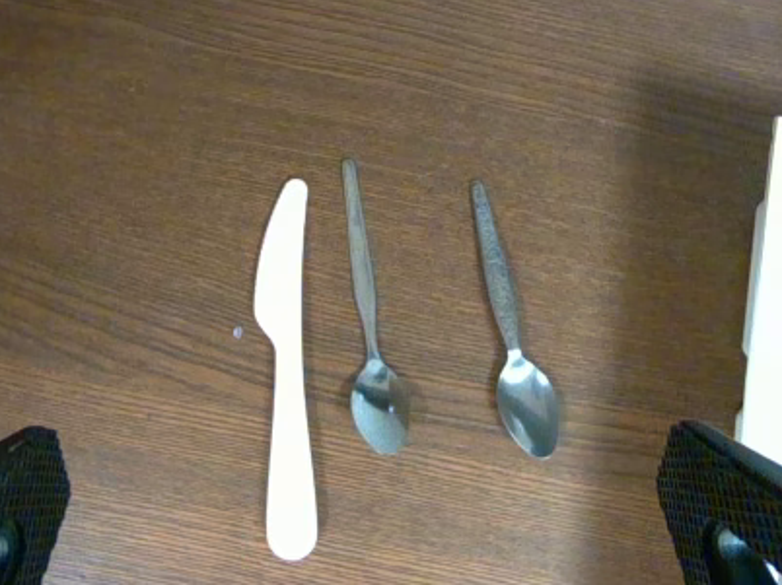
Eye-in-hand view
Does the steel spoon located at (528, 399) fall outside a 49 cm radius around the gripper's fingertips?

nope

Should the gripper move right or left so that it ends up farther from the white plastic knife located at (277, 290)?

right

Measured from the white plastic knife located at (277, 290), is the steel spoon located at (528, 399) up or down in the camera frame?

down

